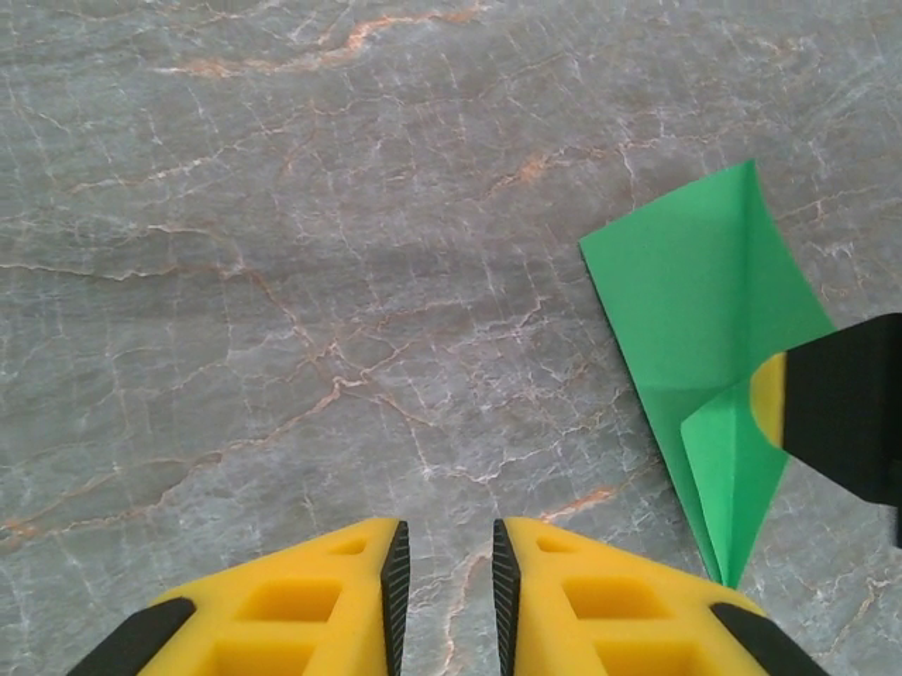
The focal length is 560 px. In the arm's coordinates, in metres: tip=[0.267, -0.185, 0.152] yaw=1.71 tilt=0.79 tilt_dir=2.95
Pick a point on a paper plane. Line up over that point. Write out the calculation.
Paper plane: pixel (698, 310)
Going straight down, the gripper lands at: (347, 520)
Gap right in the picture ≈ 0.179 m
Gap up in the picture ≈ 0.102 m
Picture right, in the arm's axes = (cos(yaw), sin(yaw)) = (cos(1.71), sin(1.71)) = (-0.139, 0.990)
Picture up, in the arm's axes = (-sin(yaw), cos(yaw)) = (-0.990, -0.139)
Move = gap right * picture right + gap up * picture up = 0.179 * (-0.139, 0.990) + 0.102 * (-0.990, -0.139) = (-0.126, 0.163) m
Target = tip + move = (0.267, -0.185) + (-0.126, 0.163) = (0.141, -0.022) m
Length of the move = sqrt((-0.126)^2 + 0.163^2) = 0.206 m
Lined up already (within 0.02 m)? 0.206 >= 0.02, so no
